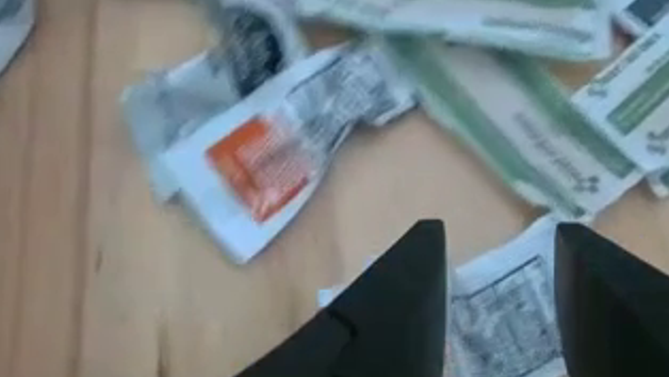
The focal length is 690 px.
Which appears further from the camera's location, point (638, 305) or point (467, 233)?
point (467, 233)

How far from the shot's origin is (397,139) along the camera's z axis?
0.166m

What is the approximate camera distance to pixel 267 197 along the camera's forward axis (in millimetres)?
156

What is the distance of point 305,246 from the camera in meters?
0.158

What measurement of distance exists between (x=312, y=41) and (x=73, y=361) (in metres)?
0.088

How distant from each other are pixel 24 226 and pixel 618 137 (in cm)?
13.6

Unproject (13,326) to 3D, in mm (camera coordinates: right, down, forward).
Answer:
(-64, 27, 153)

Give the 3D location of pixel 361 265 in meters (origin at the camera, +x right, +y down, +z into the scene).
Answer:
(0.007, 0.017, 0.157)

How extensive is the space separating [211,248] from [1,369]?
0.149 ft

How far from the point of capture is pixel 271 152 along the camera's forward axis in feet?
0.518

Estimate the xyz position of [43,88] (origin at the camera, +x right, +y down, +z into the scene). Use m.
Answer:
(-0.067, -0.024, 0.171)

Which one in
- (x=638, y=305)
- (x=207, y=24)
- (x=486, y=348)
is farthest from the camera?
(x=207, y=24)

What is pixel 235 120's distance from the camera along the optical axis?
0.159 m

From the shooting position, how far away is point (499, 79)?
166 millimetres

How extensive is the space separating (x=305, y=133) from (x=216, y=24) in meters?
0.040

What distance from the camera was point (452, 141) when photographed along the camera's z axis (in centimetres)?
16.6

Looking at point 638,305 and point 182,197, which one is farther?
point 182,197

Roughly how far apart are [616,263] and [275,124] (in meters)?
0.092

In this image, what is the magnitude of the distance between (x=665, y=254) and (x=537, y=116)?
0.045 meters

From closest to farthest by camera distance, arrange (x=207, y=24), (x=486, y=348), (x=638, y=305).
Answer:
(x=638, y=305) → (x=486, y=348) → (x=207, y=24)

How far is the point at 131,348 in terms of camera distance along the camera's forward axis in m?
0.151

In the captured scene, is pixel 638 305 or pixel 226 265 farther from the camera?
pixel 226 265

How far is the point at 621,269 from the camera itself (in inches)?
3.26
